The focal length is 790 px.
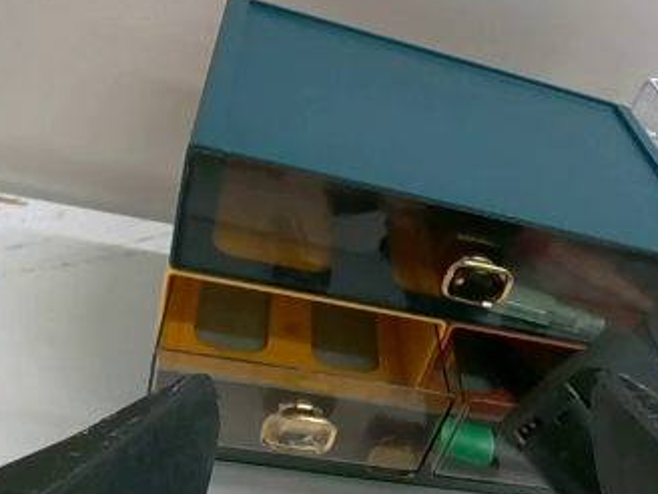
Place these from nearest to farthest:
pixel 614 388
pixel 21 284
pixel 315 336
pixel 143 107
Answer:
pixel 614 388 → pixel 315 336 → pixel 21 284 → pixel 143 107

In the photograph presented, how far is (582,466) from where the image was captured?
304 millimetres

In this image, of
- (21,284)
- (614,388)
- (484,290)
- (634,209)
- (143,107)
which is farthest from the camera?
(143,107)

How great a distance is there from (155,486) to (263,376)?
0.34 m

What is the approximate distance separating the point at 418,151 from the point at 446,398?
151 mm

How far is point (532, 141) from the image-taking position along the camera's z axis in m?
0.52

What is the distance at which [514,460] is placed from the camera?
17.91 inches

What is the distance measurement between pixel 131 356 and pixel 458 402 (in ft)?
0.83

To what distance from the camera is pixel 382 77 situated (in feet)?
1.76

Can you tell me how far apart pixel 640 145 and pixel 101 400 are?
42.9cm

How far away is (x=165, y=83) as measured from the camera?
0.70 m

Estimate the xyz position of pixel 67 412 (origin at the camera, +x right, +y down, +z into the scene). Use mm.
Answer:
(-172, 111, 538)

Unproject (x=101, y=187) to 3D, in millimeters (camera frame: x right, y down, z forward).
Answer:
(-207, -53, 758)

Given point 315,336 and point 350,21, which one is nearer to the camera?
point 315,336

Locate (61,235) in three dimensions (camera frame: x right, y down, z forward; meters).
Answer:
(-0.222, -0.008, 0.691)

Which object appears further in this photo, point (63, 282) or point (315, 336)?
point (63, 282)

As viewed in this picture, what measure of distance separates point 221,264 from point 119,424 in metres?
0.32

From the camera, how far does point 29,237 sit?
0.68 meters

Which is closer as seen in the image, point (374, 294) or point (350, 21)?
point (374, 294)

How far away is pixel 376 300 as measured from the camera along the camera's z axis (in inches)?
17.73

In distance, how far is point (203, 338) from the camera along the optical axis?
0.50m

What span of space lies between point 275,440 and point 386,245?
0.12 metres

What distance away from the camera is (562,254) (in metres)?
0.43
